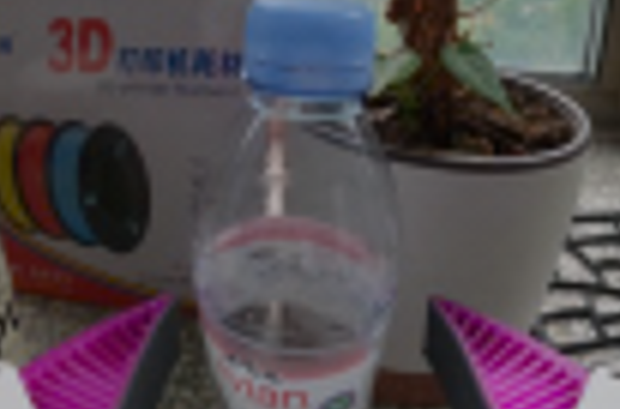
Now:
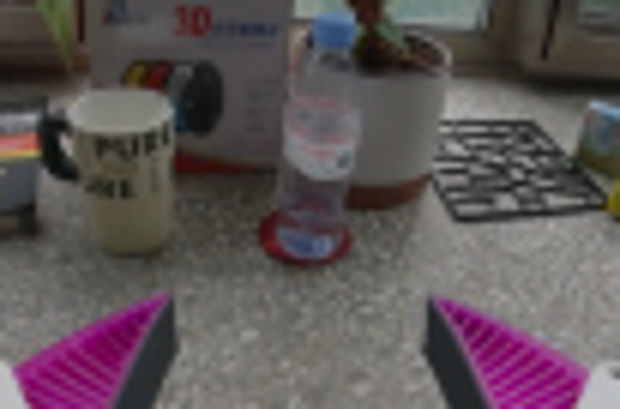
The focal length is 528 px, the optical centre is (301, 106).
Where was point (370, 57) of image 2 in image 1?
[434, 118]
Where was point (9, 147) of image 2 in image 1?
out of view
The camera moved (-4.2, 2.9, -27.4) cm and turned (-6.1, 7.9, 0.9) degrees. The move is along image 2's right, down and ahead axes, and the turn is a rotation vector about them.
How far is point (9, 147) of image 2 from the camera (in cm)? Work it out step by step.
Same point in image 1: out of view, so can't triangulate
Depth by eye ≈ 54.0 cm
